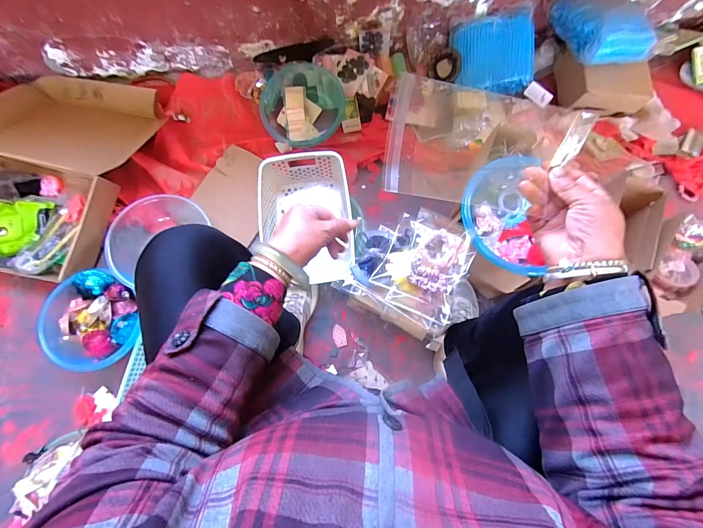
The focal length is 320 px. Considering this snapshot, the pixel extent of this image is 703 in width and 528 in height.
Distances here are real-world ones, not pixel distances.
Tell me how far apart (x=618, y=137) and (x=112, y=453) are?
1.274 meters

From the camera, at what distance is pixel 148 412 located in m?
0.276

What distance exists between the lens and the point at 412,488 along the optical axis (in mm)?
204

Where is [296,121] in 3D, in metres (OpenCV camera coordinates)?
(-0.153, -0.393, 0.891)

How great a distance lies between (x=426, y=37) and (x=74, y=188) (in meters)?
1.032

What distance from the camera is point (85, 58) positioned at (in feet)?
2.873

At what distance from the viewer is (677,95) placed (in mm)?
1004

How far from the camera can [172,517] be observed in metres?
0.182

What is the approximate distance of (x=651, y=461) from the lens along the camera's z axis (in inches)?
9.86

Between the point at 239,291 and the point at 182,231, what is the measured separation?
4.84 inches

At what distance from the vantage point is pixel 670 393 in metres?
0.265

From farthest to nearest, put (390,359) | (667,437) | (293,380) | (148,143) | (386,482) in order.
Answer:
(148,143) > (390,359) > (293,380) > (667,437) > (386,482)

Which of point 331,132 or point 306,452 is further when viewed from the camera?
point 331,132

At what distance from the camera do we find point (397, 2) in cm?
83.2

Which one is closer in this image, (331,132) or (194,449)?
(194,449)

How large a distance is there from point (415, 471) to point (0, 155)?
1.125 metres

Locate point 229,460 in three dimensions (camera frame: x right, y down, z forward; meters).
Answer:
(-0.088, 0.141, 0.232)

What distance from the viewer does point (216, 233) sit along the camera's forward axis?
40.9 centimetres

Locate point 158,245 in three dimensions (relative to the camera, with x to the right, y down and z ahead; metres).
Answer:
(-0.222, -0.021, 0.370)

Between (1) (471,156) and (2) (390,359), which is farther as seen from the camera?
(1) (471,156)

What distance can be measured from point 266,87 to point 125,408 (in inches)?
35.03

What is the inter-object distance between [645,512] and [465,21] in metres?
1.084

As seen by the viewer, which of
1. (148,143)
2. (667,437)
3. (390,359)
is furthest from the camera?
(148,143)
